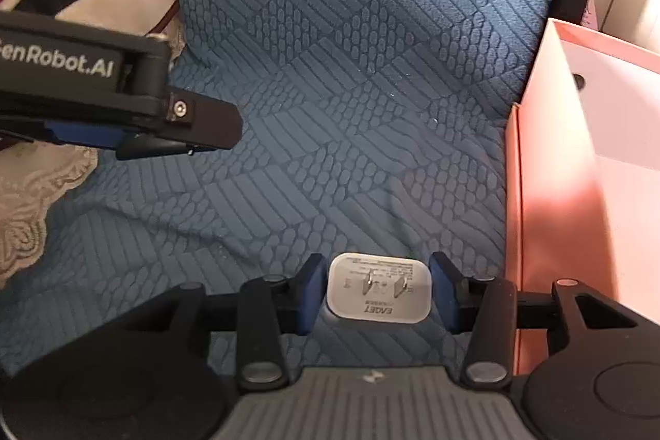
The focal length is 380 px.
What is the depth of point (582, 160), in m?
0.152
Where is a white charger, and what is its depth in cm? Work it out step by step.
Position in the image: (379, 289)
Endpoints: (376, 322), (383, 256)
Size in the image = sqrt((383 - 376)**2 + (322 - 256)**2) = 66 px
Real size ~ 2.2 cm
Distance = focal length * real size / size in the image = 380 * 2.2 / 66 = 12.7 cm
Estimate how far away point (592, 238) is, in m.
0.128
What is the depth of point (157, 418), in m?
0.041
